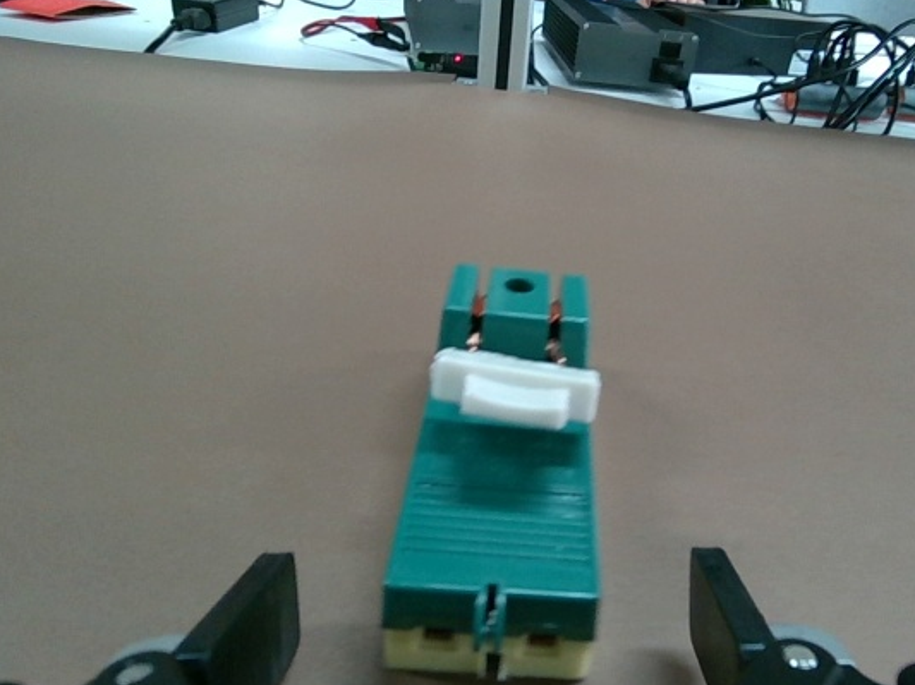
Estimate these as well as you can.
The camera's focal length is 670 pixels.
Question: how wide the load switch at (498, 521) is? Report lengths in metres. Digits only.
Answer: 0.041

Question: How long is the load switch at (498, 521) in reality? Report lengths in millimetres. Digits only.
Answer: 105

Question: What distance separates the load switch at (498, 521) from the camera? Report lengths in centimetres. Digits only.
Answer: 13.8

